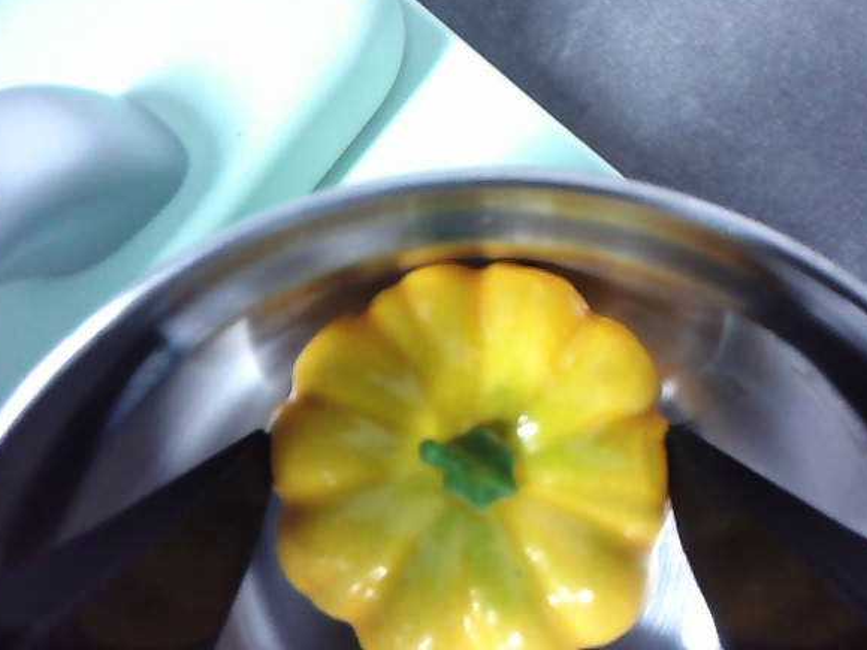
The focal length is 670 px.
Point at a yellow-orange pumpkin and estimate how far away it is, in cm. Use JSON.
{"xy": [471, 456], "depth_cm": 10.2}
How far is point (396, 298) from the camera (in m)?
0.114
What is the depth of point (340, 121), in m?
0.156
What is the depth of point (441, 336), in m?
0.109
